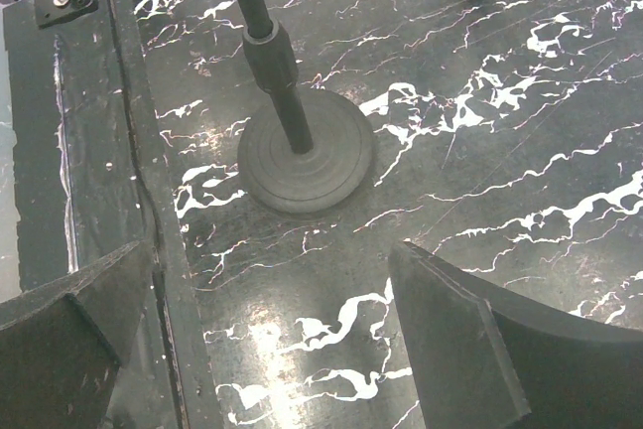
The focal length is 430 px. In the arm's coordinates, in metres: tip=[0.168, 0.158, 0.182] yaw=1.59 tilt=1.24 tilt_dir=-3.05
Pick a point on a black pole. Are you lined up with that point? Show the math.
Black pole: pixel (269, 54)
Going straight down, the gripper lands at: (318, 305)
Gap right in the image ≈ -0.005 m
Gap up in the image ≈ 0.106 m
Image right, in the arm's axes = (cos(yaw), sin(yaw)) = (cos(1.59), sin(1.59)) = (-0.019, 1.000)
Image up, in the arm's axes = (-sin(yaw), cos(yaw)) = (-1.000, -0.019)
Move = gap right * image right + gap up * image up = -0.005 * (-0.019, 1.000) + 0.106 * (-1.000, -0.019) = (-0.106, -0.007) m
Goal = tip + move = (0.168, 0.158) + (-0.106, -0.007) = (0.062, 0.151) m
Length of the move = sqrt((-0.106)^2 + (-0.007)^2) = 0.106 m
Lined up (within 0.02 m)? 0.106 >= 0.02, so no
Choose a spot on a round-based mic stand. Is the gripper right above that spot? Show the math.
Round-based mic stand: pixel (307, 138)
Going straight down, the gripper lands at: (318, 305)
Gap right in the image ≈ 0.001 m
Gap up in the image ≈ 0.112 m
Image right, in the arm's axes = (cos(yaw), sin(yaw)) = (cos(1.59), sin(1.59)) = (-0.019, 1.000)
Image up, in the arm's axes = (-sin(yaw), cos(yaw)) = (-1.000, -0.019)
Move = gap right * image right + gap up * image up = 0.001 * (-0.019, 1.000) + 0.112 * (-1.000, -0.019) = (-0.112, -0.001) m
Goal = tip + move = (0.168, 0.158) + (-0.112, -0.001) = (0.056, 0.157) m
Length of the move = sqrt((-0.112)^2 + (-0.001)^2) = 0.112 m
Lined up (within 0.02 m)? 0.112 >= 0.02, so no
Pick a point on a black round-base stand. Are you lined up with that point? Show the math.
Black round-base stand: pixel (299, 183)
Going straight down, the gripper lands at: (318, 305)
Gap right in the image ≈ -0.008 m
Gap up in the image ≈ 0.088 m
Image right, in the arm's axes = (cos(yaw), sin(yaw)) = (cos(1.59), sin(1.59)) = (-0.019, 1.000)
Image up, in the arm's axes = (-sin(yaw), cos(yaw)) = (-1.000, -0.019)
Move = gap right * image right + gap up * image up = -0.008 * (-0.019, 1.000) + 0.088 * (-1.000, -0.019) = (-0.088, -0.010) m
Goal = tip + move = (0.168, 0.158) + (-0.088, -0.010) = (0.080, 0.148) m
Length of the move = sqrt((-0.088)^2 + (-0.010)^2) = 0.089 m
Lined up (within 0.02 m)? 0.089 >= 0.02, so no
